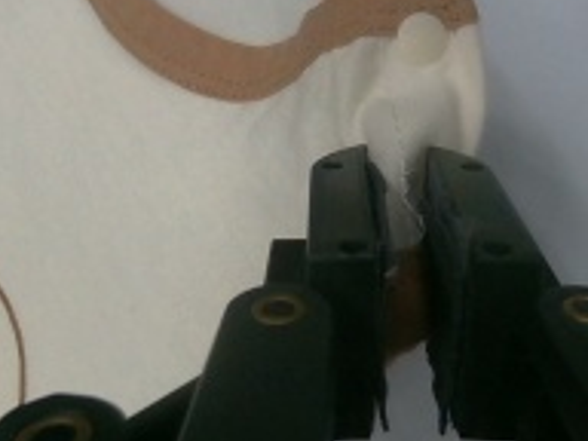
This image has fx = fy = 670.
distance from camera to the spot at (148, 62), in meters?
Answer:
0.163 m
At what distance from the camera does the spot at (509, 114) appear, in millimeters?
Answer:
161 mm
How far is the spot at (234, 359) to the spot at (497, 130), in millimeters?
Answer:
115 mm
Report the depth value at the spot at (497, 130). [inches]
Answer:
6.3 in
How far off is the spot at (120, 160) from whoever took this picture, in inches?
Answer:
6.1 in
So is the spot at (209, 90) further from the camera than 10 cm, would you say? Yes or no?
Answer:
yes
